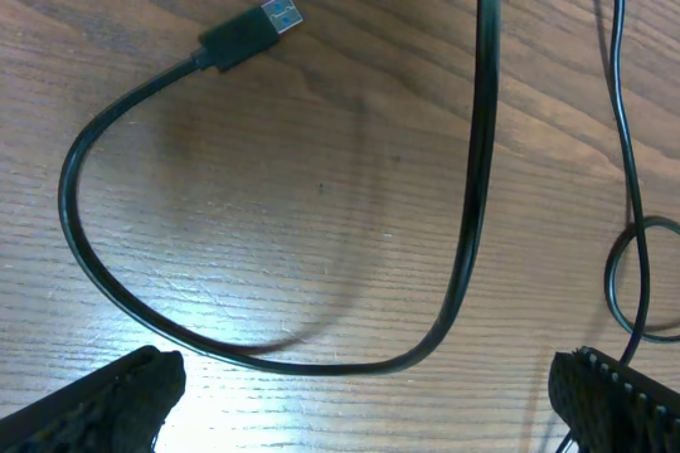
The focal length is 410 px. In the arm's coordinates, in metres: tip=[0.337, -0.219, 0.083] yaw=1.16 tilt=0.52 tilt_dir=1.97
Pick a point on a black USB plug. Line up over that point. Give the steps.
Black USB plug: at (247, 35)
Spot straight below the gripper: (290, 285)
Offset right in the image ~ -0.017 m
Offset up in the image ~ 0.103 m
Image right, in the arm's axes = (cos(yaw), sin(yaw)) = (cos(1.16), sin(1.16)) = (0.399, 0.917)
Image up, in the arm's axes = (-sin(yaw), cos(yaw)) = (-0.917, 0.399)
Move = offset right * image right + offset up * image up = -0.017 * (0.399, 0.917) + 0.103 * (-0.917, 0.399) = (-0.101, 0.026) m
Goal = tip + move = (0.337, -0.219) + (-0.101, 0.026) = (0.236, -0.193) m
Length of the move = sqrt((-0.101)**2 + 0.026**2) = 0.104 m
Lined up before the move (within 0.02 m)? 0.104 >= 0.02, so no
